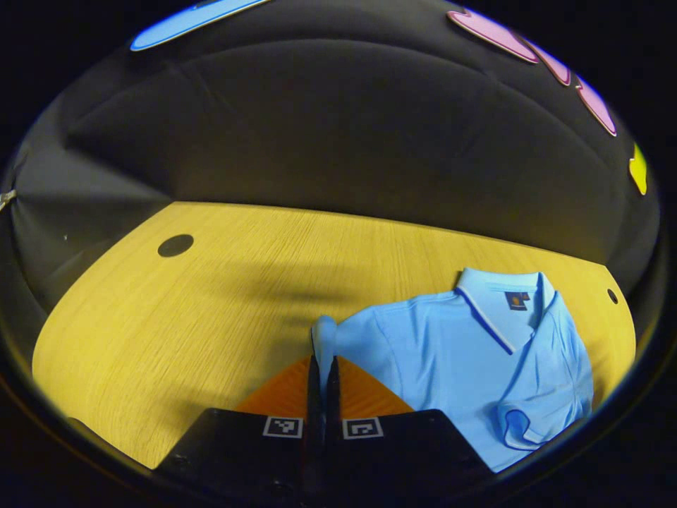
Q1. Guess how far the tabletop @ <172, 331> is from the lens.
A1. Approximately 5.8 inches

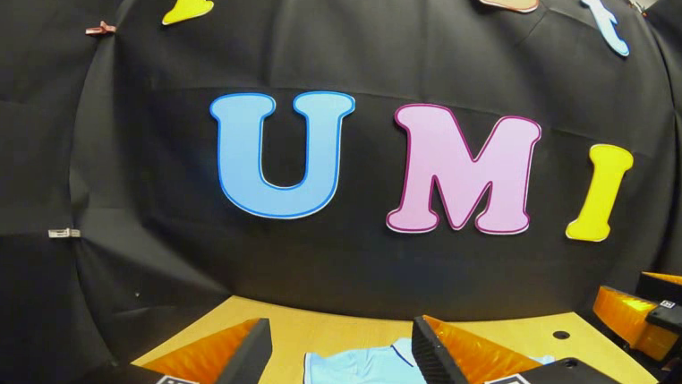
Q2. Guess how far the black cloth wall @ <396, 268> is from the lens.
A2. Approximately 26.1 inches

